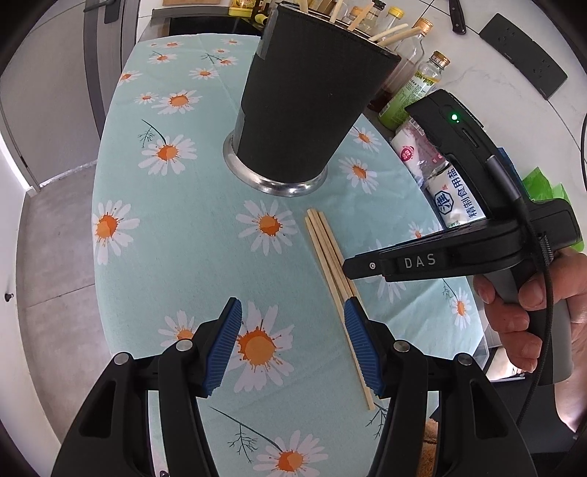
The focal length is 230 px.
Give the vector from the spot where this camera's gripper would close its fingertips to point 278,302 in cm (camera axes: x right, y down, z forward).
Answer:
(-1.3, 1.0, 4.3)

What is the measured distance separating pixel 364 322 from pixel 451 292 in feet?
0.833

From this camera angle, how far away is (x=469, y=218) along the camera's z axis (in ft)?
0.902

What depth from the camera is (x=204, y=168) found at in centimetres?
19.9

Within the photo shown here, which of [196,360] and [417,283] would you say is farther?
[417,283]

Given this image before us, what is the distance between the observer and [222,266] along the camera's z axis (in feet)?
0.556

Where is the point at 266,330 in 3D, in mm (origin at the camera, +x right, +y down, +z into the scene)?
(-21, 64, 162)

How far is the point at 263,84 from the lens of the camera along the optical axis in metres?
0.134

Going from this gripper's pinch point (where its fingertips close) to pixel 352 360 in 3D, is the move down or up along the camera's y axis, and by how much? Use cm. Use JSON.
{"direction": "down", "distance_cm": 6.4}

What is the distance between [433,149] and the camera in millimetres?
285

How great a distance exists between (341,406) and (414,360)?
0.129m

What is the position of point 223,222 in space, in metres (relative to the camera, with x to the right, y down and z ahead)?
(-0.060, -0.019, 0.185)

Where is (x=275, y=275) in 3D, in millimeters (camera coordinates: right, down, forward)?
(-16, 24, 182)

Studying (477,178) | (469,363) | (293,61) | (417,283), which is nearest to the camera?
(469,363)

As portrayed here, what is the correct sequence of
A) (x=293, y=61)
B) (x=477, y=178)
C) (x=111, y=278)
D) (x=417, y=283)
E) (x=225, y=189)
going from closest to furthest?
1. (x=477, y=178)
2. (x=293, y=61)
3. (x=111, y=278)
4. (x=225, y=189)
5. (x=417, y=283)

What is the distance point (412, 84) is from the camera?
0.974 ft

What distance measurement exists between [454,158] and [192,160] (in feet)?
0.714

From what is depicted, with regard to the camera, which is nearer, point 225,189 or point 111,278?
point 111,278

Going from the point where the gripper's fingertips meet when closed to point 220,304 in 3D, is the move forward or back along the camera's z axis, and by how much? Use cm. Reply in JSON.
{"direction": "forward", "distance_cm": 2.7}

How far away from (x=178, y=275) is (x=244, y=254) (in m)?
0.056

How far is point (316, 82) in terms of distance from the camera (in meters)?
0.119

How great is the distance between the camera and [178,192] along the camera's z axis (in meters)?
0.180

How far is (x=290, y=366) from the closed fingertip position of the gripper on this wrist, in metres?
0.062

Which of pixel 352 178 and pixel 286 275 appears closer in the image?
pixel 286 275

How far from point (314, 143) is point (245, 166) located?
0.235 feet

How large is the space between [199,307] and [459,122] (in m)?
0.199

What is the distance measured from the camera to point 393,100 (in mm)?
347
